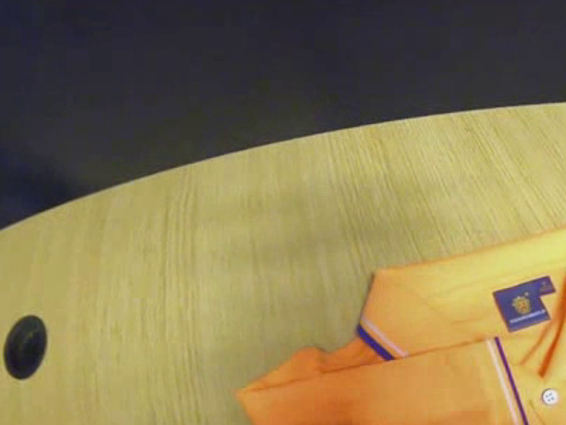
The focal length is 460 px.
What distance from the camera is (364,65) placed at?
0.33 m

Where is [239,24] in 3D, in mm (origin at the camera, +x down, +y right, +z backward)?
(-144, -46, -295)

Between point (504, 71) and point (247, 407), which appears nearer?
point (247, 407)

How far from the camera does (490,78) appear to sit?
1.103 ft

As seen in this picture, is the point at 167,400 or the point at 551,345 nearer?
the point at 551,345

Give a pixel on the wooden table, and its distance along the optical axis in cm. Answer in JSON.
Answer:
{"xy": [178, 250], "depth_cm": 34.7}

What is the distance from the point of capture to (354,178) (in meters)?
0.35

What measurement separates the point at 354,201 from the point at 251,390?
0.557ft

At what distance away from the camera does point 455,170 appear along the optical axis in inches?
13.31

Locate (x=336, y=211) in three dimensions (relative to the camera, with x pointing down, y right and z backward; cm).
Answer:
(-0.1, 4.0, -33.4)

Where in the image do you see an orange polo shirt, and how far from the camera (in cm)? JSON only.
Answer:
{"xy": [518, 418], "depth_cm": 18.6}

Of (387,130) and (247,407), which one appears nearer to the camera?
(247,407)

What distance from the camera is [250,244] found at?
0.33m

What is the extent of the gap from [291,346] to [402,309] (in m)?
0.07

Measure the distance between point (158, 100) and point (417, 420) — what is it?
1.021 feet

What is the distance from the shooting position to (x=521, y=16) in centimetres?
27.9

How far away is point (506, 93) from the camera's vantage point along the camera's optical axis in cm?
35.1

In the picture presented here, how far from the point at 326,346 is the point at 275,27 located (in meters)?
0.24

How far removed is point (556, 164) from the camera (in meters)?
0.32
